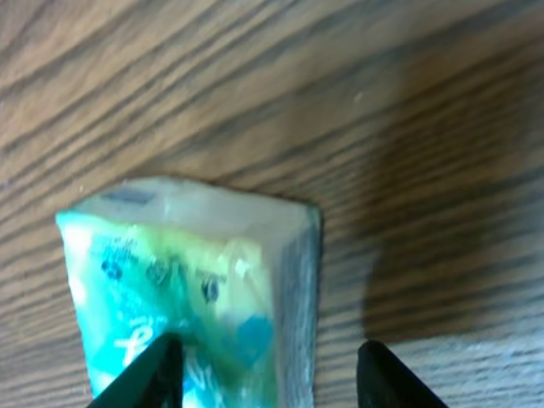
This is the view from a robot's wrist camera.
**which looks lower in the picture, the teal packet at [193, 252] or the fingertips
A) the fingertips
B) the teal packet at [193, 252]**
A)

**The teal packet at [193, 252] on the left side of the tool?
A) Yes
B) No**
A)

